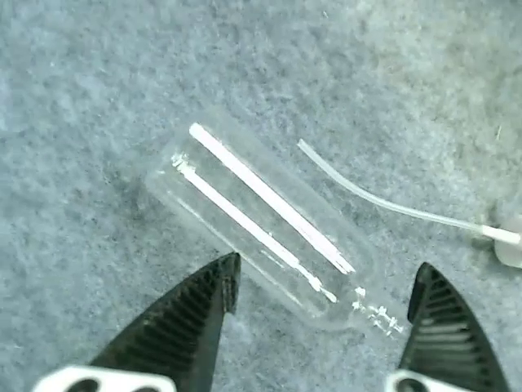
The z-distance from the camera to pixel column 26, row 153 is 0.156 m.
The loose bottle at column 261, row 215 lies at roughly 0.165 m from the camera.
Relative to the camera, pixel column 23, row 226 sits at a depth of 0.156 m.
